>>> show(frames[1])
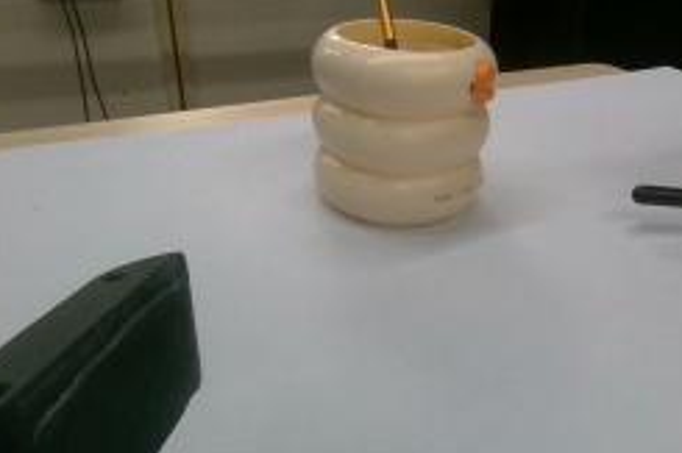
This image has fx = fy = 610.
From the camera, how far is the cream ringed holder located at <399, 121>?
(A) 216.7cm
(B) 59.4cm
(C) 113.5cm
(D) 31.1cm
(D)
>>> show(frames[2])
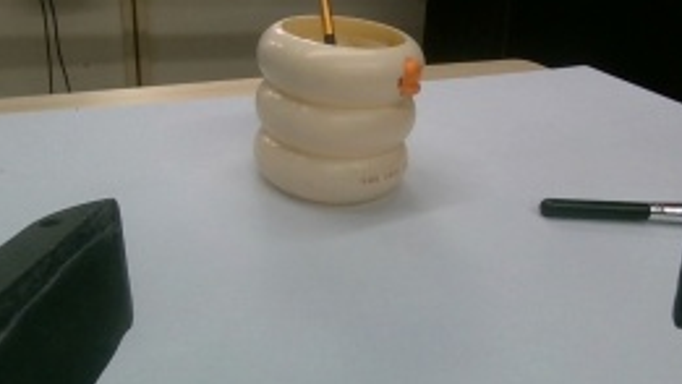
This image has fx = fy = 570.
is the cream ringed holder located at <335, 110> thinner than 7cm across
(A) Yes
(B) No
(B)
